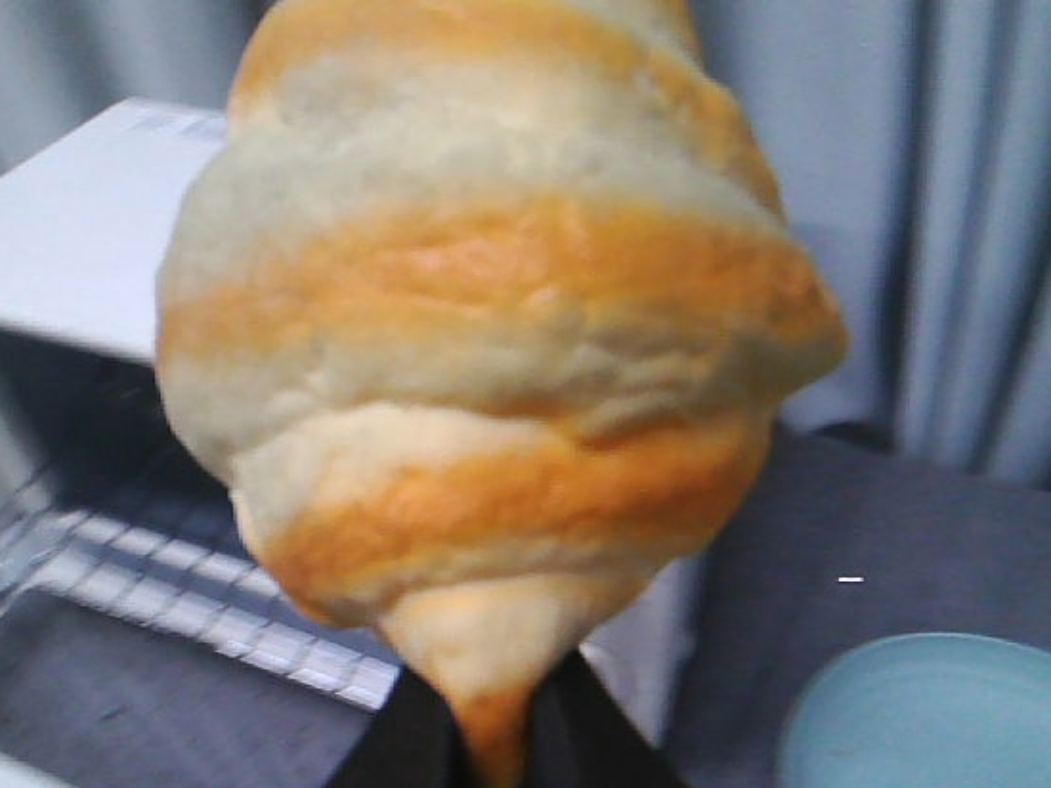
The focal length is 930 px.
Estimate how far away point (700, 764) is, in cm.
44.1
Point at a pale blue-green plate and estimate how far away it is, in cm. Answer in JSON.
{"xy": [939, 769], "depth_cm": 43.3}
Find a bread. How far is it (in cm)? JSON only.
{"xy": [497, 310], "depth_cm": 9.0}
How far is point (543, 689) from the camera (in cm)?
9.4
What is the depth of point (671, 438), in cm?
9.9
